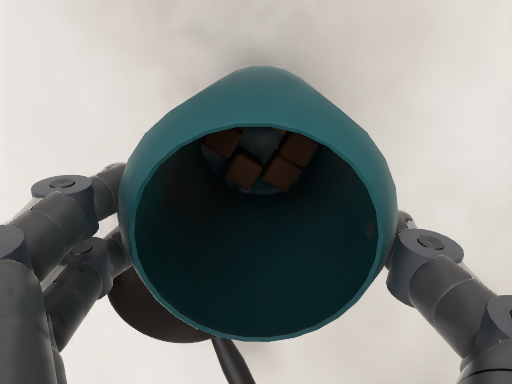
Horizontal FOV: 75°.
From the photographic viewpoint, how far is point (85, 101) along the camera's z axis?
26.3cm

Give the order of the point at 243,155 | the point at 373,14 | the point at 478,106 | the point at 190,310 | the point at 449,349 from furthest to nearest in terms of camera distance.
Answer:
the point at 449,349 → the point at 478,106 → the point at 373,14 → the point at 243,155 → the point at 190,310

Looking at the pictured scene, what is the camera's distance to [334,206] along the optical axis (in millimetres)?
168

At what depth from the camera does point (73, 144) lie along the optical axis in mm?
278

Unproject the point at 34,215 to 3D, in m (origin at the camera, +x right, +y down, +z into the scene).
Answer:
(-0.054, 0.006, 0.081)

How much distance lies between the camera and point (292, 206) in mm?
211

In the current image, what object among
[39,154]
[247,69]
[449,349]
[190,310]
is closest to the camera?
[190,310]

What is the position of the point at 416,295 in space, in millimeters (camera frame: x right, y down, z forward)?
(45, 29, 94)

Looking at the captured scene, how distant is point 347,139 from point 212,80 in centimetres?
18.9

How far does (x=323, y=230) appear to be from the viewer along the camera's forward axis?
0.539 feet

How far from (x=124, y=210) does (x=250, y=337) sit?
0.059m

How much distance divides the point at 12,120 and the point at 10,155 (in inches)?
1.24

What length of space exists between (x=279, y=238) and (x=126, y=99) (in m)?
0.170

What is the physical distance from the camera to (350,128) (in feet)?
0.301

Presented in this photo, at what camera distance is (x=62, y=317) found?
0.087 m

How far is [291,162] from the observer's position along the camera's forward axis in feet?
0.697

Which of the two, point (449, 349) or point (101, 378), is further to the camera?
point (101, 378)

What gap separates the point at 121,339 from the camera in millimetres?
368

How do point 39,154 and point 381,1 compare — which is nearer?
point 381,1

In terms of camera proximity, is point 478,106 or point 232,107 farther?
point 478,106

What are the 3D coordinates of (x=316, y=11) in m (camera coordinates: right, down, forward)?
(0.042, -0.126, 0.234)

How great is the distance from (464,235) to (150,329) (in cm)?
30.0

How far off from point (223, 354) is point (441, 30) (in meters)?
0.316
